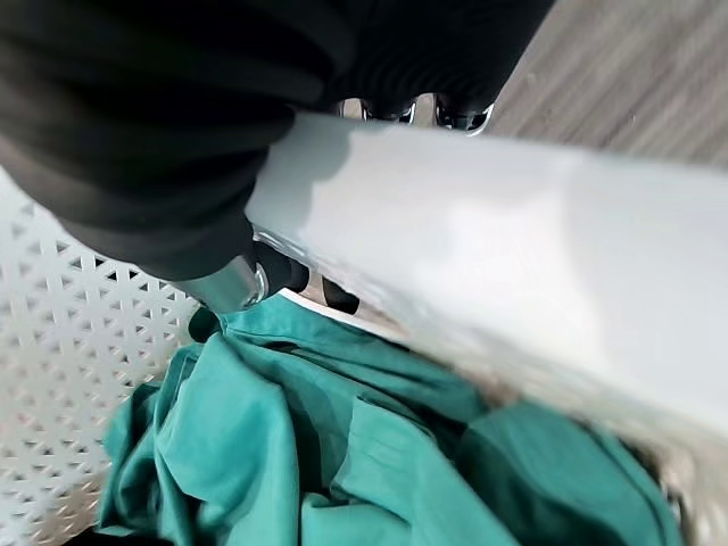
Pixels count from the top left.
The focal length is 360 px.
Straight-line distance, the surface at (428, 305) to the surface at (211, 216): 44 millimeters.
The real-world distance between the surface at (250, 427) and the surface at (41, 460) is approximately 145 millimeters.
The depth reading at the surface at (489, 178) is 53 millimeters.
